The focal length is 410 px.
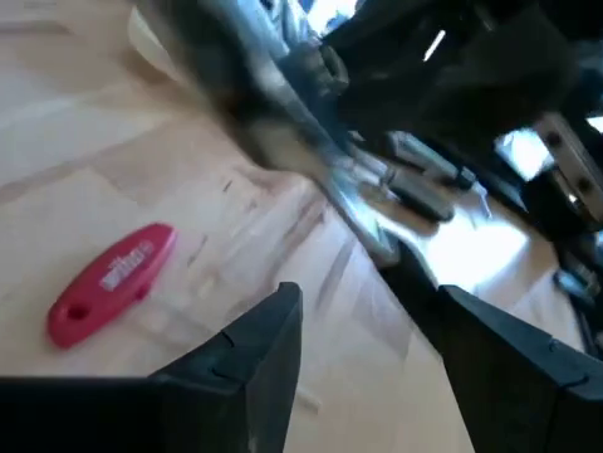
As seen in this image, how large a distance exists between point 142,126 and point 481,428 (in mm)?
278

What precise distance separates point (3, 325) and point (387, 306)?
0.214 m

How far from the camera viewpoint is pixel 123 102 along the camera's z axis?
0.972ft

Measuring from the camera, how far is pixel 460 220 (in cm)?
43.9

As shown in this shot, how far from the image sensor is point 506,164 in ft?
1.937

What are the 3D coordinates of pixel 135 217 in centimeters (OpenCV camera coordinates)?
(-9.2, -0.5, 23.0)

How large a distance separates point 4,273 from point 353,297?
18.9 cm

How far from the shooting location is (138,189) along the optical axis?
0.807 ft

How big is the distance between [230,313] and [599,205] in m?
0.173

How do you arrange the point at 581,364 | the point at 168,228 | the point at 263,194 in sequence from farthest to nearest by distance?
the point at 263,194 → the point at 168,228 → the point at 581,364

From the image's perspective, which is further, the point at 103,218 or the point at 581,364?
the point at 103,218

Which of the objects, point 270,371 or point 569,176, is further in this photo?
point 569,176

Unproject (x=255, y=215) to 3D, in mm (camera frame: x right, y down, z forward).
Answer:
(-31, -7, 281)

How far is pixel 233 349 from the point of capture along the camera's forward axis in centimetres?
6.9

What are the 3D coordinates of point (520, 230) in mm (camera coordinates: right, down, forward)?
(283, 6, 509)

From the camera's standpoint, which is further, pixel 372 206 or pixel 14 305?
pixel 372 206

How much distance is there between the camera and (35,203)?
0.207 m

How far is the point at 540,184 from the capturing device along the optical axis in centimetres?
17.2

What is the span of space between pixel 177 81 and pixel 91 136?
93mm

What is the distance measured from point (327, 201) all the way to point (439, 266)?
115 millimetres

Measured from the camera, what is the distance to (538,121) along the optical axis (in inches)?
5.50

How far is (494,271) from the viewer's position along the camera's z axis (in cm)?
39.8

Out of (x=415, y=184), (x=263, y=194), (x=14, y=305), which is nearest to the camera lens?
(x=14, y=305)
